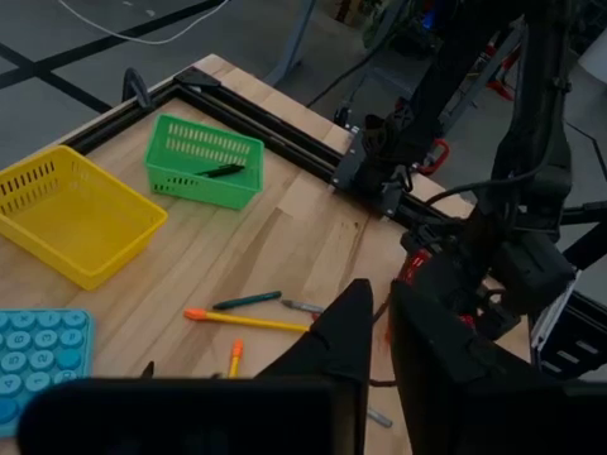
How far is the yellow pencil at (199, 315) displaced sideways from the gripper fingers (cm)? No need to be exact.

Approximately 18 cm to the left.

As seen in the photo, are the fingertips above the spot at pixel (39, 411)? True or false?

True.

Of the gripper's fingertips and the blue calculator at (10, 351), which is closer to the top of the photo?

The gripper's fingertips are nearer the top of the photo than the blue calculator at (10, 351).

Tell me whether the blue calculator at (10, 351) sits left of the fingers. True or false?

True

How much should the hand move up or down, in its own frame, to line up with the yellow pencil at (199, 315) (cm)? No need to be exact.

In the end effector's frame, the vertical correction needed to align with the yellow pencil at (199, 315) is 19 cm down.

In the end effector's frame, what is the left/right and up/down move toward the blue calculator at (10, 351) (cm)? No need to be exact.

You'd move 30 cm to the left and 16 cm down.

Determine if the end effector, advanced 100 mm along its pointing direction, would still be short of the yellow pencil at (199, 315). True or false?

True

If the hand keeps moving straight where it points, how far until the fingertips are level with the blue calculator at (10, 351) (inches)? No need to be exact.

The blue calculator at (10, 351) is 8 in ahead.

